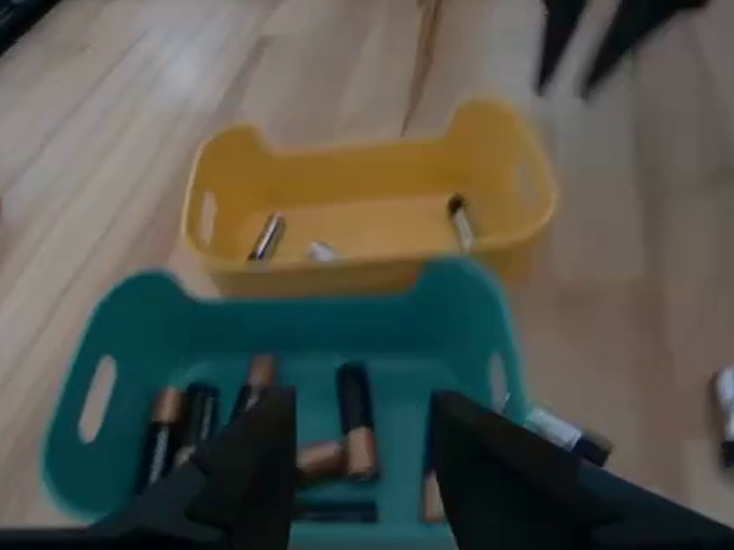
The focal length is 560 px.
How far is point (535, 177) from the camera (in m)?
0.238
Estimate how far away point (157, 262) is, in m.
0.317
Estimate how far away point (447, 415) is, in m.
0.093
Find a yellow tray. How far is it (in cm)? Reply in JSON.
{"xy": [358, 196], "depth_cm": 30.1}
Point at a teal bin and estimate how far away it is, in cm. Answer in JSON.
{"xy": [427, 336], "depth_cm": 23.9}
